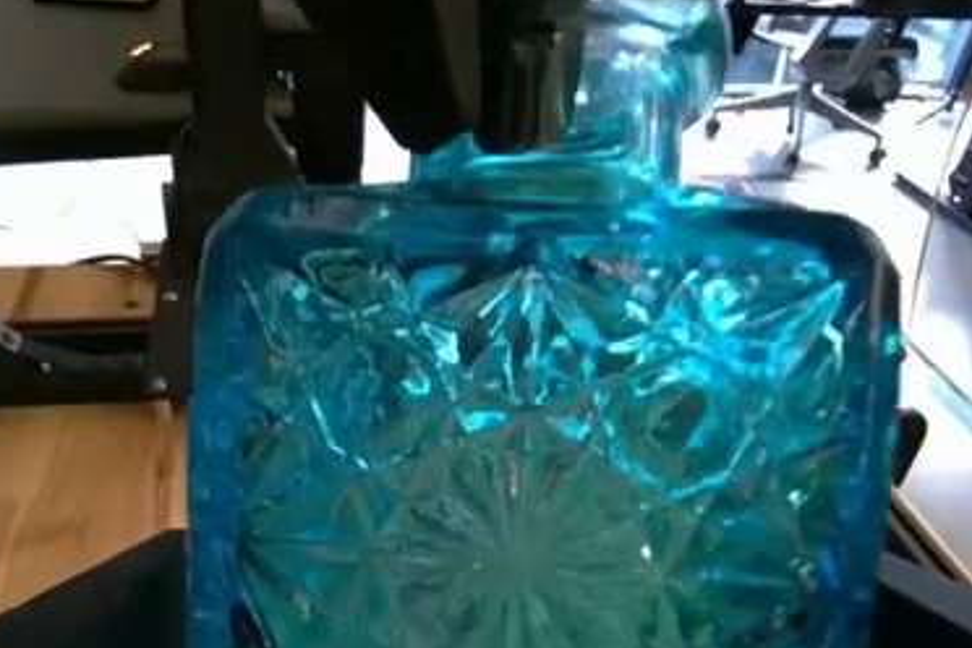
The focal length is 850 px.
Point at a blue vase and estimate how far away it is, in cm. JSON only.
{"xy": [550, 354], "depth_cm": 7.5}
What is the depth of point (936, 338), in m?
2.417
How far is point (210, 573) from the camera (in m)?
0.081
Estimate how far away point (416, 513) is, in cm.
7.7
